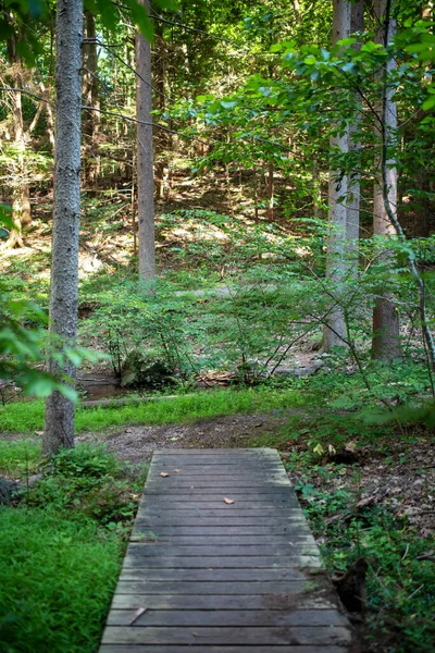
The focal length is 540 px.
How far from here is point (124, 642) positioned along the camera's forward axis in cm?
272

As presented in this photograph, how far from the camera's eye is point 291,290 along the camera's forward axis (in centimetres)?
776

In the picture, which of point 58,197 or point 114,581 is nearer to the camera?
point 114,581

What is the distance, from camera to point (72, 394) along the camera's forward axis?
5.28 feet

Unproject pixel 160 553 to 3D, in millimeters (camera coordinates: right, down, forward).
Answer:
(-393, 1562, 3691)

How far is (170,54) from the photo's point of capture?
21797mm

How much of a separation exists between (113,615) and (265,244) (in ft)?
20.1

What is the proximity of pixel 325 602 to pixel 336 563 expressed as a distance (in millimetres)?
812

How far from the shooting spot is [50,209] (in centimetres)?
2588

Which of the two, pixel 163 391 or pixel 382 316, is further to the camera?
pixel 163 391

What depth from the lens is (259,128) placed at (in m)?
6.92

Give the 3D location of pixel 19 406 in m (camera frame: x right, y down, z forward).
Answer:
(-3.87, 1.56, 10.44)

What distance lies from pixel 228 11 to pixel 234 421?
16859mm

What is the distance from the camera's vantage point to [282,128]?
41.0ft

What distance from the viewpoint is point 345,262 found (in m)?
7.16

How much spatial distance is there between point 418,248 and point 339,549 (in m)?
3.07

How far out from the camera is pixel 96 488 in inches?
205

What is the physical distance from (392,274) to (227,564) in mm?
3168

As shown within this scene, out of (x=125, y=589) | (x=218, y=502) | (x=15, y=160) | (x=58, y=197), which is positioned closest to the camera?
(x=125, y=589)

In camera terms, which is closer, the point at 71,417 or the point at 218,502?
the point at 218,502

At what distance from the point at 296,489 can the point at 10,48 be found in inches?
833

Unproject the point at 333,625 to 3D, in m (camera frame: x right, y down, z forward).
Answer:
(0.62, 1.59, 2.86)

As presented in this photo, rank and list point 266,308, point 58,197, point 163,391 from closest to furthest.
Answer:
point 58,197 < point 266,308 < point 163,391
